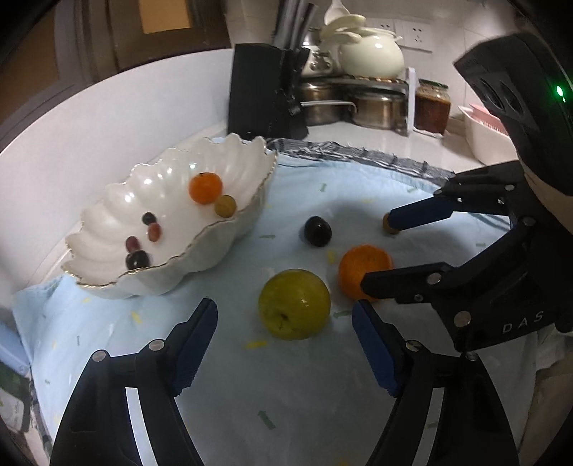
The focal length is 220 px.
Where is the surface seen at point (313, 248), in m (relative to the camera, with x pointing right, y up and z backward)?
(0.028, -0.005, -0.206)

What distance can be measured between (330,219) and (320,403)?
17.6cm

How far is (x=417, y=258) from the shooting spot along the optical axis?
18.0 centimetres

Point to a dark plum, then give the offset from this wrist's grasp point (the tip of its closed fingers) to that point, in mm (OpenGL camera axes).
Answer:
(318,231), offset (32, 46, -71)

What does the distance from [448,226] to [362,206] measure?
10.7cm

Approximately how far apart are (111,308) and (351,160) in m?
0.393

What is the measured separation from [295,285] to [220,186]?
7.75 inches

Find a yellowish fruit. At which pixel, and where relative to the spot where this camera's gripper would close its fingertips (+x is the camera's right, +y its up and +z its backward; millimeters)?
[225, 205], offset (-66, 78, -110)

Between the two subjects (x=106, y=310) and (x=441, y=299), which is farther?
(x=106, y=310)

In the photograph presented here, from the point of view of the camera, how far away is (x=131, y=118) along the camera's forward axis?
26.7 centimetres

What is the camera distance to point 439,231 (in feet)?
0.648

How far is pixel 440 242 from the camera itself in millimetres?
188

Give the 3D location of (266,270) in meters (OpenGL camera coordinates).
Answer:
(-0.015, -0.024, -0.196)

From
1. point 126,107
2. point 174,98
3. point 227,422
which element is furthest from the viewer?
point 174,98

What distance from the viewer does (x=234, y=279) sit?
0.194 meters

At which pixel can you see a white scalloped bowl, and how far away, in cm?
(247, 158), 27.7 cm

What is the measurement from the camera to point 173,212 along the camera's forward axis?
0.282 meters

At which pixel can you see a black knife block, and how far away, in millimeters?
[265,93], 339 millimeters

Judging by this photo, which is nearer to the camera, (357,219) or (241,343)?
(241,343)

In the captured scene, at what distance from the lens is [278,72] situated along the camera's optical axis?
29.7cm

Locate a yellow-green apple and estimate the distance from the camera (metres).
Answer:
(294, 304), 0.129 metres

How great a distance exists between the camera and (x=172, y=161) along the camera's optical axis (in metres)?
0.317

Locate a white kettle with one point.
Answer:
(372, 54)
